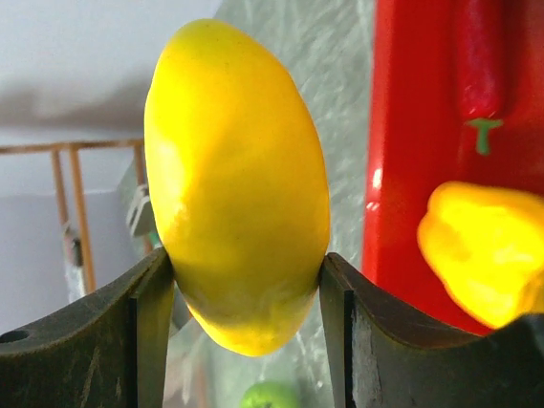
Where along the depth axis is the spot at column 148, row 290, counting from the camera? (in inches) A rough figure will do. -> 4 in from the camera.
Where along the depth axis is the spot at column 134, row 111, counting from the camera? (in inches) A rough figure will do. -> 27 in from the camera.
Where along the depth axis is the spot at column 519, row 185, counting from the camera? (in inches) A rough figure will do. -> 10 in from the camera.
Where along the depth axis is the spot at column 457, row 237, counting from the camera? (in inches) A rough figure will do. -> 9 in from the camera.
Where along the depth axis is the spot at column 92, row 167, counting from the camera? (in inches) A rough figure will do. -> 32 in from the camera.
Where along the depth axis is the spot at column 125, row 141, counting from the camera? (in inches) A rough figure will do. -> 26 in from the camera.
